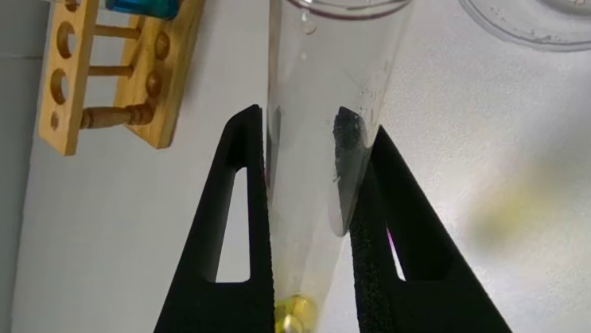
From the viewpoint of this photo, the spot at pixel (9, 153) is 537mm away.
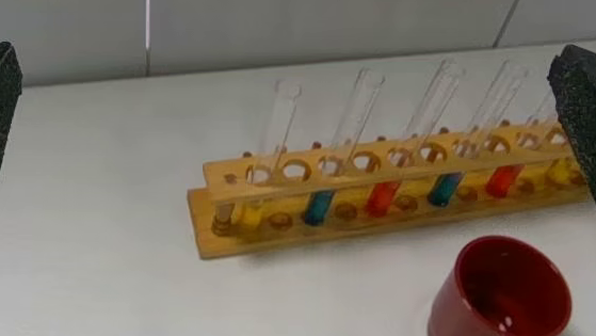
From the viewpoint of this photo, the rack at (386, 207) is 609mm away.
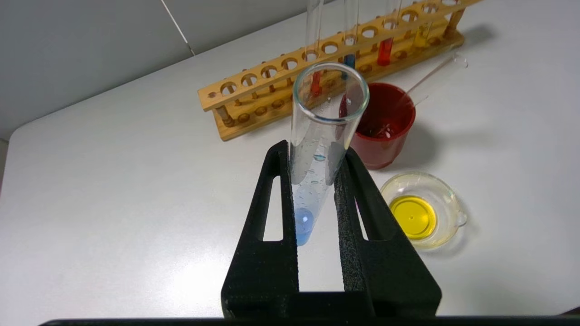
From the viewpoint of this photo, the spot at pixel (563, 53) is 430mm away.
